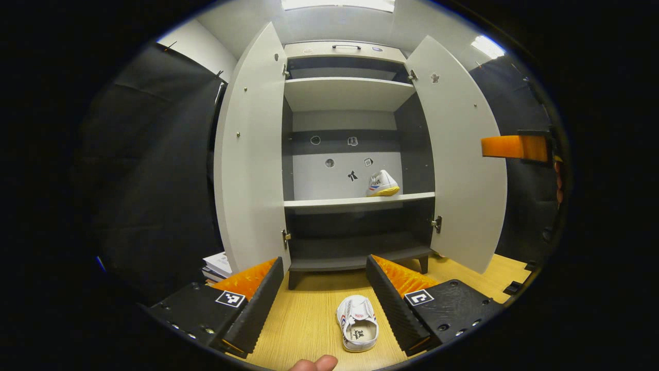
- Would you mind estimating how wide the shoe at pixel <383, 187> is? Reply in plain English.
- The physical width of the shoe at pixel <383, 187> comes out to 73mm.
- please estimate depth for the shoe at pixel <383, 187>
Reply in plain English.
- The distance between the camera and the shoe at pixel <383, 187> comes out to 413mm.
